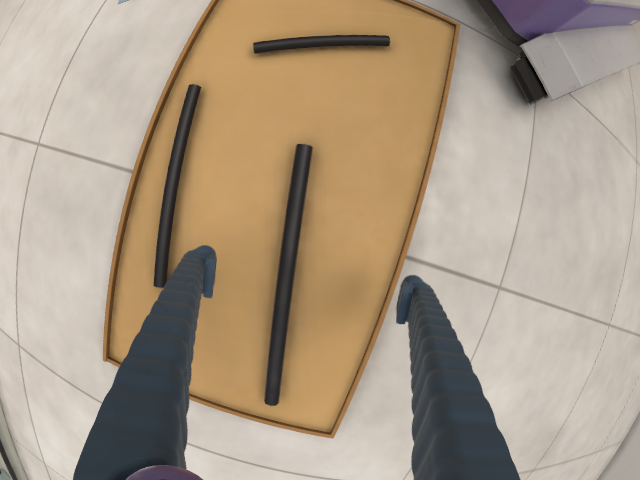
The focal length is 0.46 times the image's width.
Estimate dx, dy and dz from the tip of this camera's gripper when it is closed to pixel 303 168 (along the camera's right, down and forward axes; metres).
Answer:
(-0.008, -0.133, 0.054)

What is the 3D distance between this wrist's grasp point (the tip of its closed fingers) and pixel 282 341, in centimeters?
11.7

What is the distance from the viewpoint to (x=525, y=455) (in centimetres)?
46.9

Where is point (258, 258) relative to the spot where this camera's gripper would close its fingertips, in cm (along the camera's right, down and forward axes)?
(-6.8, -2.1, 7.8)

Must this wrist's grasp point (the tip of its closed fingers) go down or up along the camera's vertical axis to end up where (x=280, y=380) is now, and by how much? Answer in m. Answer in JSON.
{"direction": "down", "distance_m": 0.151}

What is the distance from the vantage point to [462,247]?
41.9cm

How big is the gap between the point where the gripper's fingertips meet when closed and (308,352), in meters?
0.144

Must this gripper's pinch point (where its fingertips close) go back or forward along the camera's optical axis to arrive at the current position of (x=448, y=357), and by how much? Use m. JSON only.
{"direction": "back", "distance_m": 0.182}

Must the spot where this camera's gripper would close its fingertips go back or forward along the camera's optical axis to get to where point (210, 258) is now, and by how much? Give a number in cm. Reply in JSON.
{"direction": "back", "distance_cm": 4.7}

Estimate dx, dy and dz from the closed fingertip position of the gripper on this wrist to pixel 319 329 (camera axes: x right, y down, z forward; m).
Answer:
(0.012, 0.077, 0.089)

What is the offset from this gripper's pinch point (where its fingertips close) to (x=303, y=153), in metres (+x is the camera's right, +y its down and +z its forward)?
(-0.008, -0.152, 0.051)

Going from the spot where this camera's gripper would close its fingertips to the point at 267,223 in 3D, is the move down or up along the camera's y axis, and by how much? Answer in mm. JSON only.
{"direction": "up", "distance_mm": 66}

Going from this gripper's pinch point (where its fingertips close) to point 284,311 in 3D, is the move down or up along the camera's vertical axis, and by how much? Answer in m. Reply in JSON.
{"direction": "down", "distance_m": 0.046}

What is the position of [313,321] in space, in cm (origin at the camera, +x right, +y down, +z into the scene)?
(-0.9, 11.0, 38.7)

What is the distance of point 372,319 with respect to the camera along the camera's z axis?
391mm

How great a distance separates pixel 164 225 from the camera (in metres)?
0.349

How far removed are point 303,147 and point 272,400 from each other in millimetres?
346

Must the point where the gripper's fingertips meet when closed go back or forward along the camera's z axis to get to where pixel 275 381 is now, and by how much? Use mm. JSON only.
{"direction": "forward", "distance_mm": 69}
